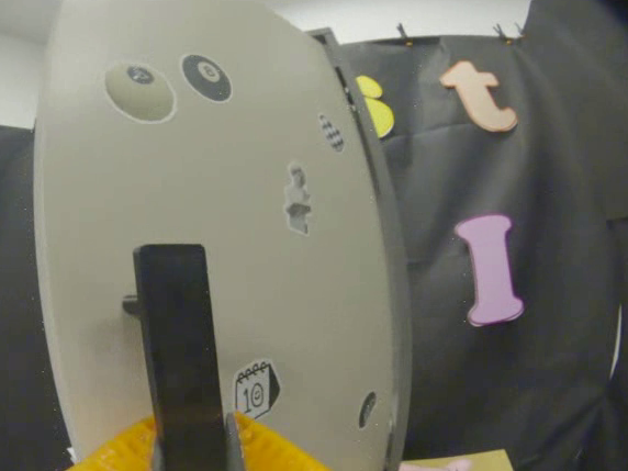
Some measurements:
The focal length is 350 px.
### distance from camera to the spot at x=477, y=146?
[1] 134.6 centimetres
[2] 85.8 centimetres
2

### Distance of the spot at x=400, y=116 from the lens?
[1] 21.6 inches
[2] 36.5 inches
2

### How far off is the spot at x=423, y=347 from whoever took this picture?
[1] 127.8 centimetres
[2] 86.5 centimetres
2

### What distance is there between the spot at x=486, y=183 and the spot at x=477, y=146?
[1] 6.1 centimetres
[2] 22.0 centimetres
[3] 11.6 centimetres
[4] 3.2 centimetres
3

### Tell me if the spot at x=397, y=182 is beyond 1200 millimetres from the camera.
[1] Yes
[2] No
2

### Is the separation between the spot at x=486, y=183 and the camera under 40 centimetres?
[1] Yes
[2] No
2

